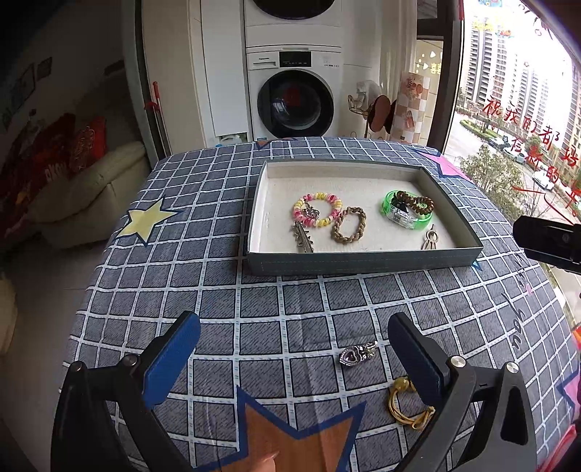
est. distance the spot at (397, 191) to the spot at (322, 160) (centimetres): 13.2
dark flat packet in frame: No.
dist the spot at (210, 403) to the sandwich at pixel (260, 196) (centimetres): Not in the image.
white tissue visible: No.
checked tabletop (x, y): (203, 225)
